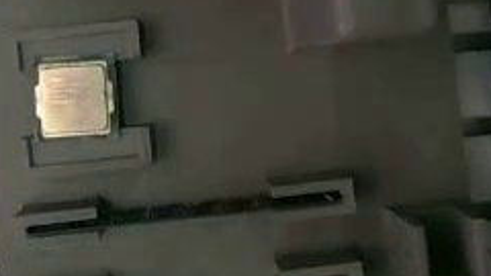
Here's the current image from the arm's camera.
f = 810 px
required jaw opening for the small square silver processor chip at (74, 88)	0.034 m
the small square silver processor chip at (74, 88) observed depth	0.355 m
